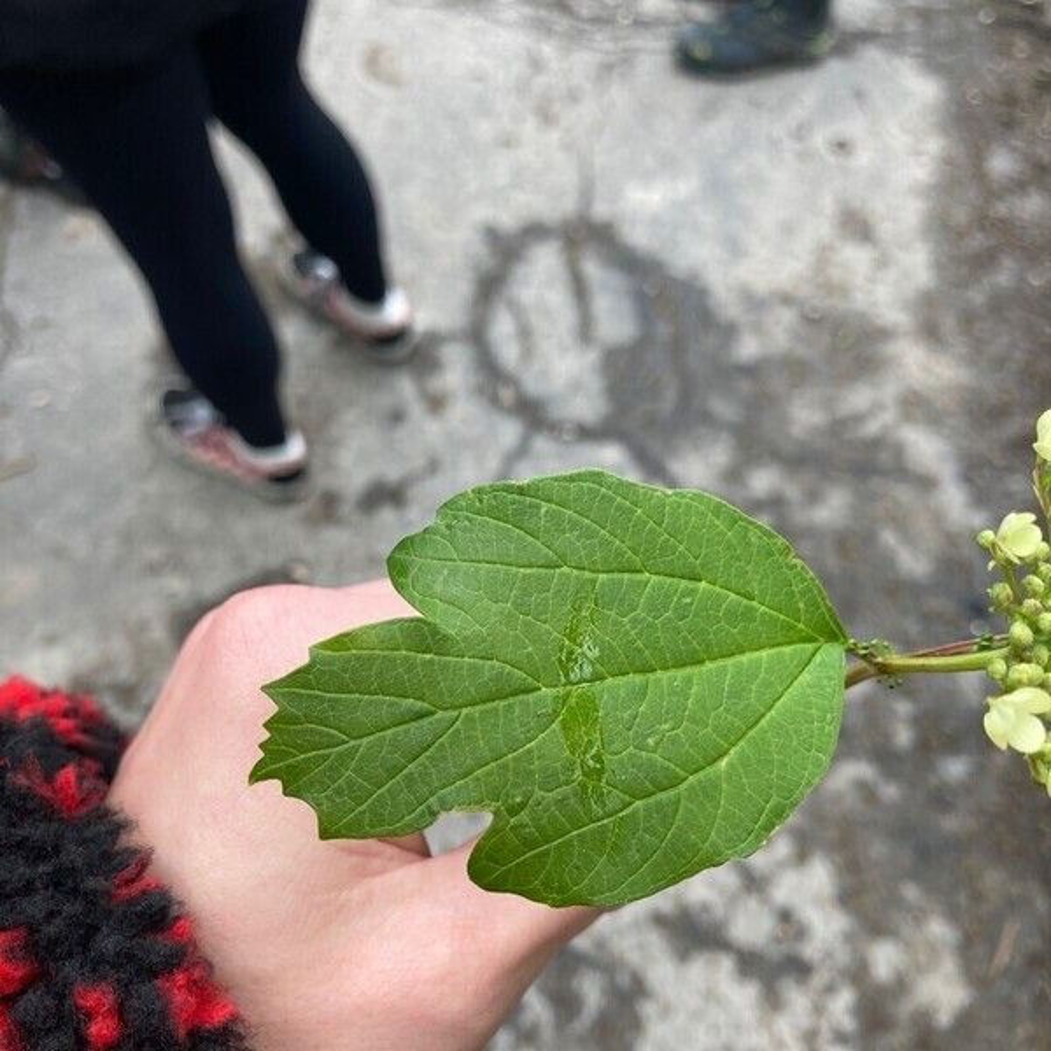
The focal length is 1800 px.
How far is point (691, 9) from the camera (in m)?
3.182
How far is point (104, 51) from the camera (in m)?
1.722
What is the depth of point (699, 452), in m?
2.640
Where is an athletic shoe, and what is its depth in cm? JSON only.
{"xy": [230, 449], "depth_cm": 257.9}
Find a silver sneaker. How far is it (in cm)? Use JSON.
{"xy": [352, 310], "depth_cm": 267.6}
